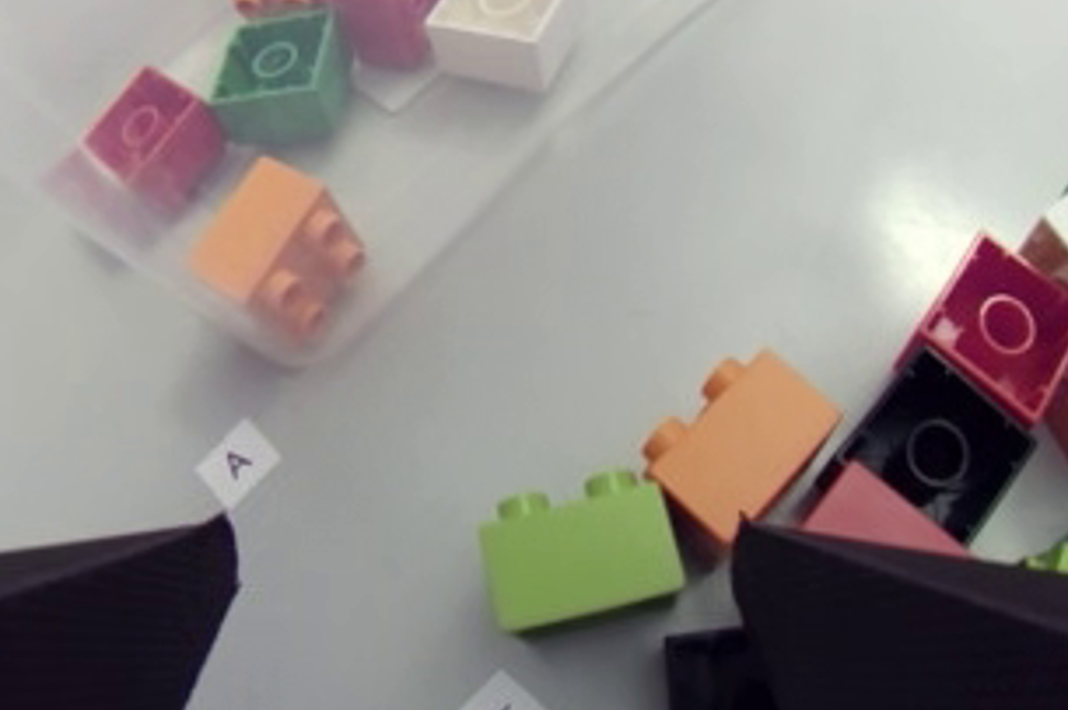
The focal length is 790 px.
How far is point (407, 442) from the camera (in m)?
0.174
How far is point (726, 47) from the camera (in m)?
0.205
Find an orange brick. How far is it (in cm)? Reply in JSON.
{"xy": [744, 438], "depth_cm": 12.9}
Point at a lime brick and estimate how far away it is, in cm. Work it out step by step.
Location: (579, 554)
Edges: (485, 575), (671, 525)
Span in the image = sqrt((671 - 485)**2 + (575 - 525)**2) = 193 px
Real span ~ 3.2 cm
Depth = focal length * real span / span in the image = 790 * 3.2 / 193 = 13.1 cm
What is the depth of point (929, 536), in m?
0.114
